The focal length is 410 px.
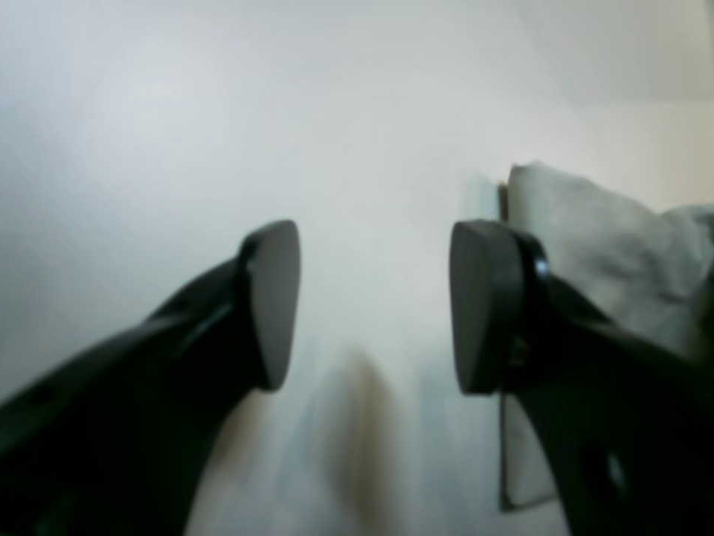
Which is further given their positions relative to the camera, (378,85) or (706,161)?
(706,161)

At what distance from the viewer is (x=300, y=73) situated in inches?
6.76

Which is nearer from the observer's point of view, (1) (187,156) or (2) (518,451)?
(1) (187,156)

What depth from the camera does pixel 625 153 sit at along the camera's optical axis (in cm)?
29.4

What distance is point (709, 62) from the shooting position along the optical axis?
0.41 meters

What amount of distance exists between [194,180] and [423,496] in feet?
0.52

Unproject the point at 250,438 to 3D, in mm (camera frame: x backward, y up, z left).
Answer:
(-143, -60, 37)

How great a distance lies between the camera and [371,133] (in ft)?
0.60

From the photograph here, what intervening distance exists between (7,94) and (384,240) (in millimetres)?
135

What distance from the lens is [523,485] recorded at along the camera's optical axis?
0.626 feet

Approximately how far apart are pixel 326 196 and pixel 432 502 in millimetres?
139

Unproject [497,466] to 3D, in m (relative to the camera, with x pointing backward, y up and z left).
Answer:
(-0.191, -0.097, -0.069)

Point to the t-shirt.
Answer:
(602, 246)

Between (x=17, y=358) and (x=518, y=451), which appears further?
(x=518, y=451)

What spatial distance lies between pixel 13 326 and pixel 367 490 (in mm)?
131

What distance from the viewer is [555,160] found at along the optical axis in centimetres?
25.0

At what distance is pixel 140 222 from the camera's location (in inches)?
5.42

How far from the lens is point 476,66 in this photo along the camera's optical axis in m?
0.22
